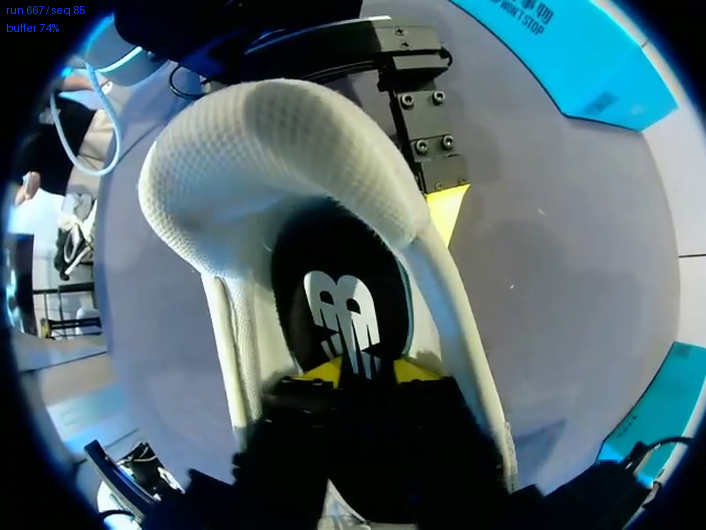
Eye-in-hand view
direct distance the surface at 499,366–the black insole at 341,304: 4.5 inches.
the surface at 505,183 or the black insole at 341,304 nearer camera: The black insole at 341,304.
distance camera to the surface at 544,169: 5.1 inches.
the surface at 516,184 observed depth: 5.2 inches.
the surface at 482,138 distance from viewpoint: 5.2 inches.
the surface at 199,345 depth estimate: 5.6 inches.
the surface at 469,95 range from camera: 5.3 inches.
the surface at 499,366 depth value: 5.1 inches.
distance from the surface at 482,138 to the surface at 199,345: 10.5 inches.
